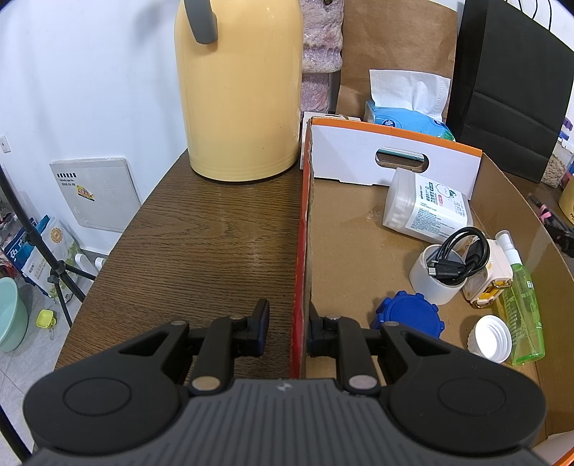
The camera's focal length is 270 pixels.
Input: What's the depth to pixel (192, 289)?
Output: roughly 200 millimeters
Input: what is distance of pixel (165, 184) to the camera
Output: roughly 296 millimeters
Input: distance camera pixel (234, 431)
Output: roughly 42 millimeters
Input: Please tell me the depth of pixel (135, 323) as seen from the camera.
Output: roughly 175 millimeters
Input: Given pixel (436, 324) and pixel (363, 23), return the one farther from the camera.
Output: pixel (363, 23)
